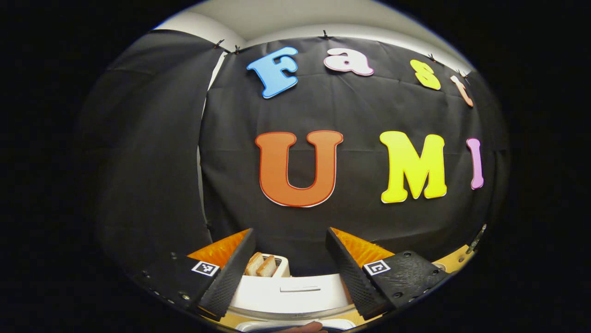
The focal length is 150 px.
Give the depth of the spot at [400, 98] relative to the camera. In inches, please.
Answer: Around 16.4 in.
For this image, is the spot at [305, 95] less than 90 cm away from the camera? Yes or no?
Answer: Yes
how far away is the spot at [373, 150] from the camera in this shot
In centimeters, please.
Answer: 45.5 cm from the camera.
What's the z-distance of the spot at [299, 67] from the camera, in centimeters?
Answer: Looks like 51.5 cm.
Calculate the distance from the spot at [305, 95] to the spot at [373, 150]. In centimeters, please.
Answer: Around 34.6 cm.
